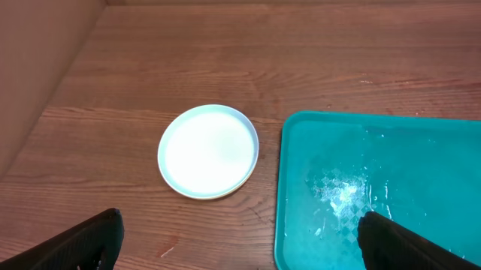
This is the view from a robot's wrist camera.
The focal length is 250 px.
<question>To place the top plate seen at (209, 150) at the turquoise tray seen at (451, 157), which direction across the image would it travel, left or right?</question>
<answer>right</answer>
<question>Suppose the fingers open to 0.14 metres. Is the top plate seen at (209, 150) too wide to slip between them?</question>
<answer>yes</answer>
